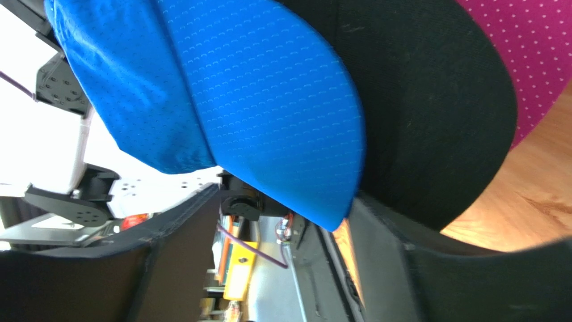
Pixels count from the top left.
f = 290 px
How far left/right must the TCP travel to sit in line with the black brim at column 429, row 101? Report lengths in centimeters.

5.7 cm right

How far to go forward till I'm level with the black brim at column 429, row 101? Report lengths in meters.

around 0.006 m

